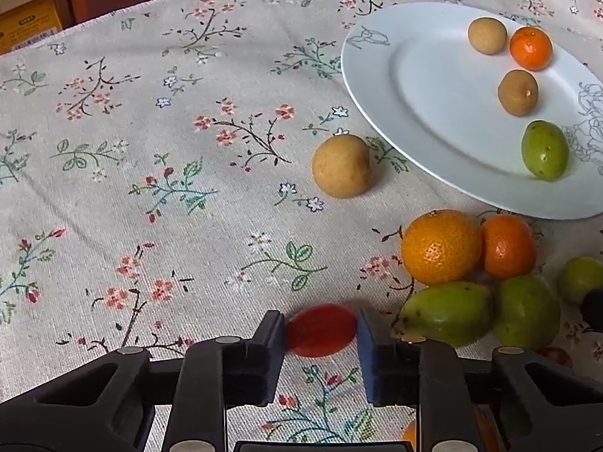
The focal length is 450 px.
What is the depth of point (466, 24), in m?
0.310
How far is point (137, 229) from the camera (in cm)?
19.0
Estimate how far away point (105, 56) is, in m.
0.259
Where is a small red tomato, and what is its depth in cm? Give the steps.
Pixel: (321, 330)
Opposite edges: (321, 305), (321, 357)
Span in the image = 357 - 305 = 52 px
Physical span ~ 2.0 cm
Distance from the camera = focal length * physical span / span in the image = 450 * 2.0 / 52 = 17.3 cm
